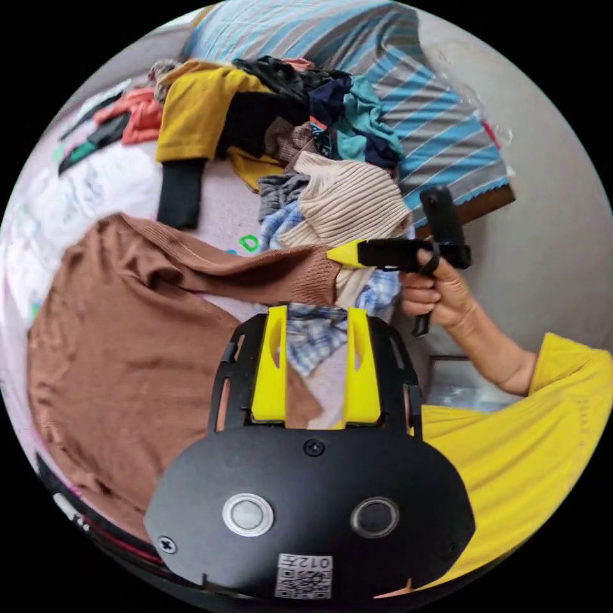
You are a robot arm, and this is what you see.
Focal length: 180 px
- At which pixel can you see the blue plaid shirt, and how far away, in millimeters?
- (313,332), 361 mm
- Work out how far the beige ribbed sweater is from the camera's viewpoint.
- around 310 mm
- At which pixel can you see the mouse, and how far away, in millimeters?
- no mouse in view
